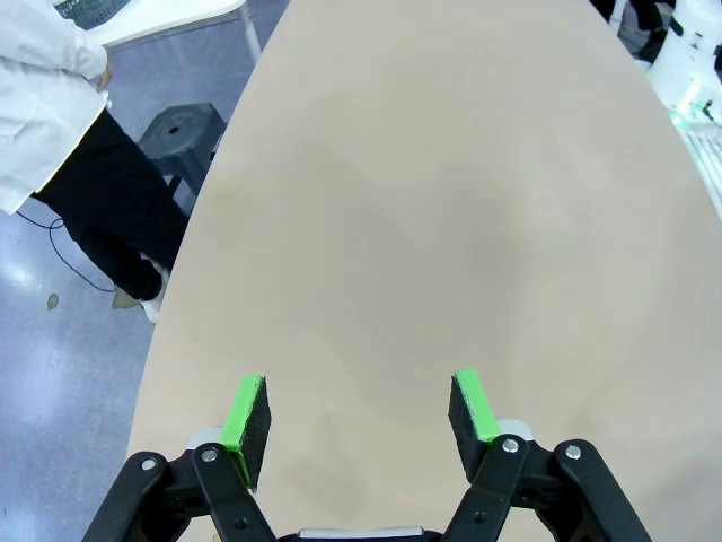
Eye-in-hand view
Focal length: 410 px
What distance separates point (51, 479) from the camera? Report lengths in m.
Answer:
1.085m from the camera.
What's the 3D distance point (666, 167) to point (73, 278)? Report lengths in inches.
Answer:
Best guess: 77.9in.
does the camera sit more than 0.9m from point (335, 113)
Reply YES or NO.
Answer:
NO
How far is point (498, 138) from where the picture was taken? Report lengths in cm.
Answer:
41.3cm, roughly.
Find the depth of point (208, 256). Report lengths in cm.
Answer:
Maybe 37.5cm.
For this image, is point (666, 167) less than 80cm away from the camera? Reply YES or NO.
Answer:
YES
